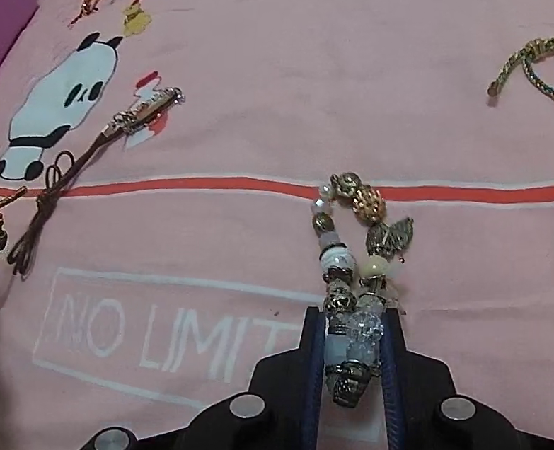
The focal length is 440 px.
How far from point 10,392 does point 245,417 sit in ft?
0.543

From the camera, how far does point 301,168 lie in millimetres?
166

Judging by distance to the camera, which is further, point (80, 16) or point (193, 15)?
point (80, 16)

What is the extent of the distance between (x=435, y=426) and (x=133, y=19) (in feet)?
0.974

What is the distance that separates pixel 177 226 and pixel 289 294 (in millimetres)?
58

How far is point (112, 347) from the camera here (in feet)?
0.525

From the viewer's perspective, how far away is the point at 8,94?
0.959 feet

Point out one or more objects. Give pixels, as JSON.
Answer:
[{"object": "beaded charm bracelet", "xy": [354, 237]}]

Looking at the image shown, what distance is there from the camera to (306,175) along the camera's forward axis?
0.163 m

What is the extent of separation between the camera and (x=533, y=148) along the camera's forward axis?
13.6cm

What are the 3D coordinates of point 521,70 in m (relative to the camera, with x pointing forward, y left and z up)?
(0.152, -0.100, 0.066)

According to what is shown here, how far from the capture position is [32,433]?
15.8 cm

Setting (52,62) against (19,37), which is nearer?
(52,62)

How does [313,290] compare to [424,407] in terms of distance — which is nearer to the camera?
[424,407]

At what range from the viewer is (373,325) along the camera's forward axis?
0.112m

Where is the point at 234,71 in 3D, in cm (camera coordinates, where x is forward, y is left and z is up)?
(20.4, 2.3, 7.5)

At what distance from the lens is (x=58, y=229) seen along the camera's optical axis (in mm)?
199

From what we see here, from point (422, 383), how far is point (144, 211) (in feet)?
0.456
